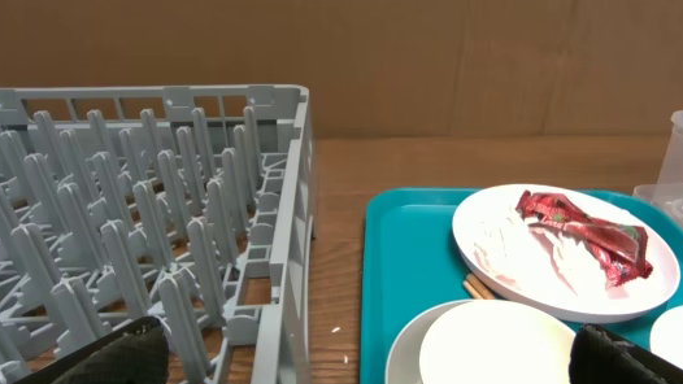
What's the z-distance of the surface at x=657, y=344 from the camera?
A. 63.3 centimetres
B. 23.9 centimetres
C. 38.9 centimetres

B

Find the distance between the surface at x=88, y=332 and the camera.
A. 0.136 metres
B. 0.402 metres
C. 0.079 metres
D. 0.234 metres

D

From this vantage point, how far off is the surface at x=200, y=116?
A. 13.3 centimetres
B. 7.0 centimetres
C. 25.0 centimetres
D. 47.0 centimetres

D

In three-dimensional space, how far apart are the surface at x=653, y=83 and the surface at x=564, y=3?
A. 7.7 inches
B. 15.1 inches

A

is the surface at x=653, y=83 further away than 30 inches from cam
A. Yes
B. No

B

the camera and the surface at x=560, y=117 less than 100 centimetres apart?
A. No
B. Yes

B

